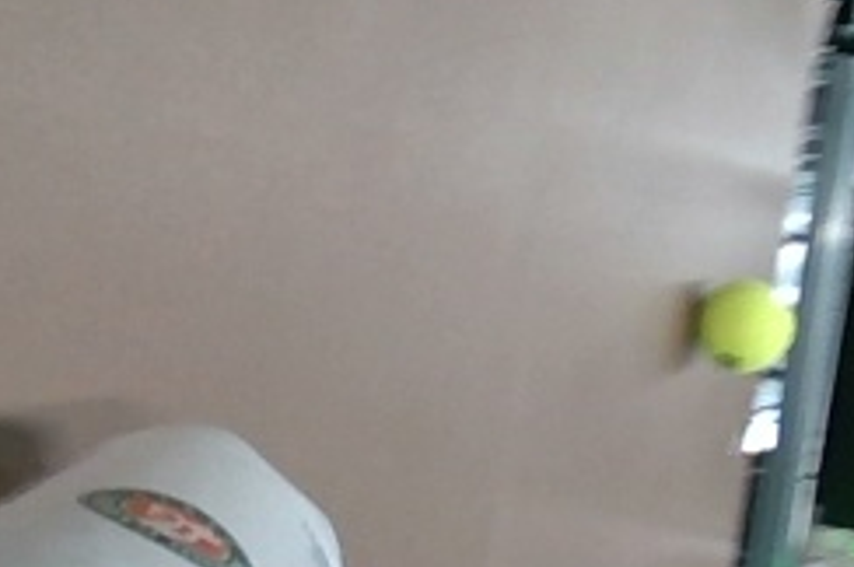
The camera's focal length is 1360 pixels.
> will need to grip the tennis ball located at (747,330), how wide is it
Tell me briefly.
Roughly 0.066 m.
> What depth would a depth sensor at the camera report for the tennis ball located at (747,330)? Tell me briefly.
Close to 0.948 m.
